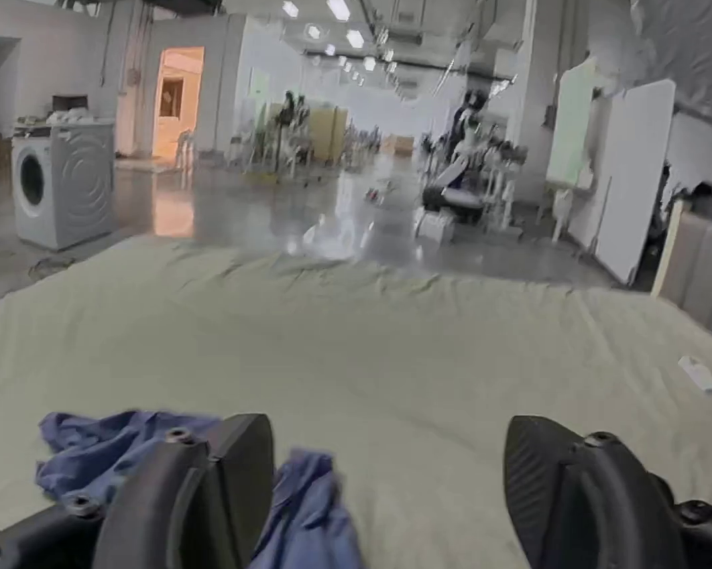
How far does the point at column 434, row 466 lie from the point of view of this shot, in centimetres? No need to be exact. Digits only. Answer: 48
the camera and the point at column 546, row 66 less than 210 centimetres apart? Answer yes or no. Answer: no
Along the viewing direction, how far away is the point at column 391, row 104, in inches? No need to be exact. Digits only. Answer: 281
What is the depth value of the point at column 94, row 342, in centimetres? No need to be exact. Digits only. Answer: 63
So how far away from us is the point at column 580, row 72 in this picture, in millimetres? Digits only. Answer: 3409
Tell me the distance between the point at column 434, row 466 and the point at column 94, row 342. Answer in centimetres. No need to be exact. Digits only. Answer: 64
